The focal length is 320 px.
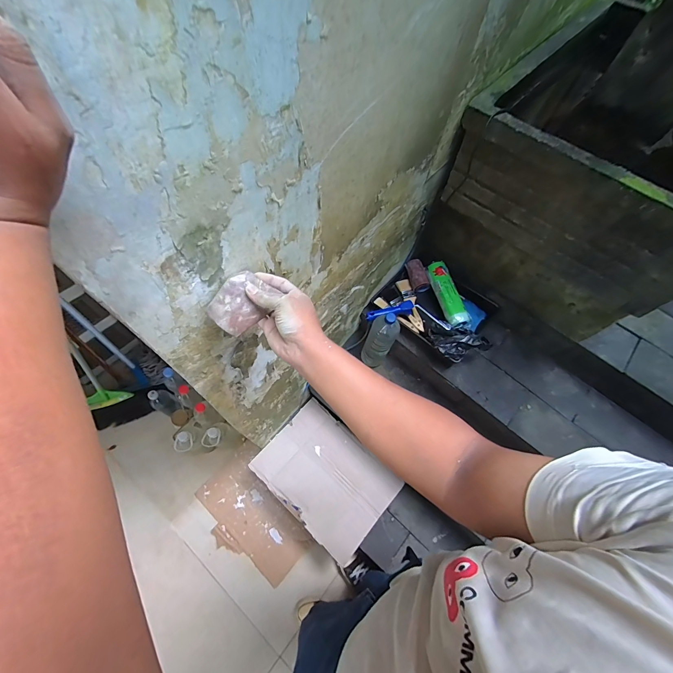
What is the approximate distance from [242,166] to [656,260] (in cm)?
86.3

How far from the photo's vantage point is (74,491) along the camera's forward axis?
12.4 cm

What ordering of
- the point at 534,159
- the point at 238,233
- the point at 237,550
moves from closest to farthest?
the point at 238,233 → the point at 534,159 → the point at 237,550

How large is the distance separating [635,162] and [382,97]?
26.38 inches

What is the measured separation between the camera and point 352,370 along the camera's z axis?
40.6cm

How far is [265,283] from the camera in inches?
18.25

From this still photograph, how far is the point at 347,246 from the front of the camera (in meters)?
0.689

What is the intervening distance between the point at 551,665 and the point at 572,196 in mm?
814

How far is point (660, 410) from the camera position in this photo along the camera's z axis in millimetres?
960

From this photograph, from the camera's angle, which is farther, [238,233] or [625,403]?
[625,403]

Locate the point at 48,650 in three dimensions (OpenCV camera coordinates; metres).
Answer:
(-0.083, 0.091, 0.092)

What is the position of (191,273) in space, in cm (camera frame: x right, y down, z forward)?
(-17.4, -7.5, 38.3)

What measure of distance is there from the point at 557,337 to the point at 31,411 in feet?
3.967

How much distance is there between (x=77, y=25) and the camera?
18.7cm

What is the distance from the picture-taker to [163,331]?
1.334 ft

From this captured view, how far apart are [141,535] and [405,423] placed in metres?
1.300

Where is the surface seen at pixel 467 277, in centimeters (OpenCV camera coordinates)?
(44.3, -20.0, 108.5)

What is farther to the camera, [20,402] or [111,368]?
[111,368]

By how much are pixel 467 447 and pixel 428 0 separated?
1.819 feet

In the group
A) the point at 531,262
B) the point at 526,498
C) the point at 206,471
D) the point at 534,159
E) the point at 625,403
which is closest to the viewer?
the point at 526,498

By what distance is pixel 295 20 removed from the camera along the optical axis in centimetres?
28.8

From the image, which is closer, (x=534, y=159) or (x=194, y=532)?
(x=534, y=159)

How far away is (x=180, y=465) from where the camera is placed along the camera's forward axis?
1328mm
